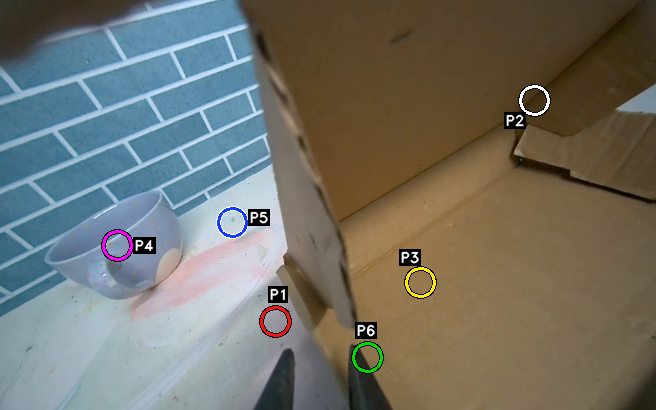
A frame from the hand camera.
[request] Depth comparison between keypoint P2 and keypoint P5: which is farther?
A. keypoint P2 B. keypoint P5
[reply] B. keypoint P5
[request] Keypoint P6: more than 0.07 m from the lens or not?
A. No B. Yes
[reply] B. Yes
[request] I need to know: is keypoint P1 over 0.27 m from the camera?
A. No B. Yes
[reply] A. No
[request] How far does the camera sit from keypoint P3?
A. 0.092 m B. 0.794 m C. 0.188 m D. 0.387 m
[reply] C. 0.188 m
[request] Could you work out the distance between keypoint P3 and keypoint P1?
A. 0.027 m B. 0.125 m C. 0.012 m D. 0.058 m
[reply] B. 0.125 m
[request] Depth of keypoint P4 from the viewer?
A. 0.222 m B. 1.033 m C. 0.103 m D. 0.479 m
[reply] A. 0.222 m
